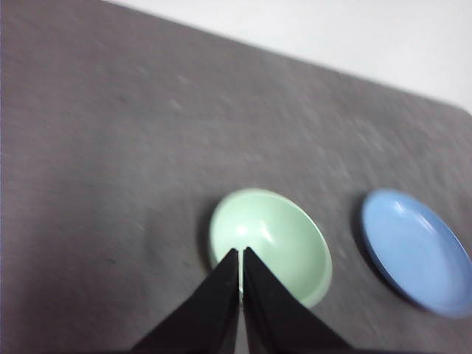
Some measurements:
| green bowl in frame | Yep |
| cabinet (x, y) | Can't see any cabinet |
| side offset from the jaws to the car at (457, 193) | No car in this image |
